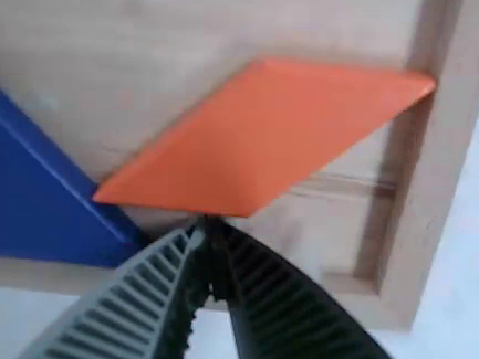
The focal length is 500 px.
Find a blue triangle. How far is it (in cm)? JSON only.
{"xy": [8, 180], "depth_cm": 11.3}
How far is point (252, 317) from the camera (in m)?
0.094
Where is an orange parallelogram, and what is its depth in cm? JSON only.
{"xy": [272, 135], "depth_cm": 10.9}
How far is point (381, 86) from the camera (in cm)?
10.3
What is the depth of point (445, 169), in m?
0.113
